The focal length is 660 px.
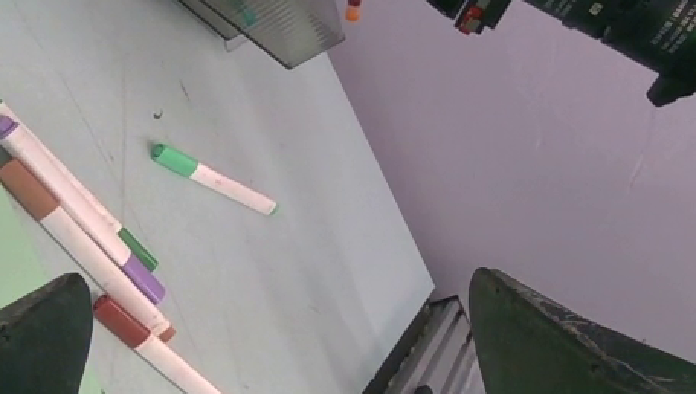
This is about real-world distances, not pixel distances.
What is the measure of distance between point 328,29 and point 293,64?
0.04 m

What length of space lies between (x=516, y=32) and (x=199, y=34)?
0.38 metres

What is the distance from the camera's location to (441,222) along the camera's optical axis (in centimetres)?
80.3

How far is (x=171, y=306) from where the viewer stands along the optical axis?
14.33 inches

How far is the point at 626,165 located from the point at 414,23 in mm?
278

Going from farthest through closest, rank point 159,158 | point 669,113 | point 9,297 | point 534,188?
1. point 534,188
2. point 669,113
3. point 159,158
4. point 9,297

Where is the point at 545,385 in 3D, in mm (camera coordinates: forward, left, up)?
(108, -31, -30)

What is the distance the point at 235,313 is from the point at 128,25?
8.16 inches

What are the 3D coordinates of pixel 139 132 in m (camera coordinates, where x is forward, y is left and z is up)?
(0.400, 0.131, 0.041)

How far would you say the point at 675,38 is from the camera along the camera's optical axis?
360mm

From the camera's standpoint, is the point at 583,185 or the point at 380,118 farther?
the point at 380,118

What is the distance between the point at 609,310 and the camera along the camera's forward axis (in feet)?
2.50

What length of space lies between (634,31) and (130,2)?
0.32 metres

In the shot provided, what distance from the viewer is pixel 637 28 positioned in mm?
362

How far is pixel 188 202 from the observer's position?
0.42 meters

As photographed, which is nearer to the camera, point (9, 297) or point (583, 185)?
point (9, 297)

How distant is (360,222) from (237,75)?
7.72 inches

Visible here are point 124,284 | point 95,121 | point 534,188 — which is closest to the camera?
point 124,284

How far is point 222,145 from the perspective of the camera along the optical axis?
0.48m

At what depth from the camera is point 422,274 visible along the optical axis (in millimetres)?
745

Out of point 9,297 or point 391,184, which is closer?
point 9,297

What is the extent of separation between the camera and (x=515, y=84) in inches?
29.43

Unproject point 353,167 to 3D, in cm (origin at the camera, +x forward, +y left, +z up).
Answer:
(69.2, -0.4, 3.1)
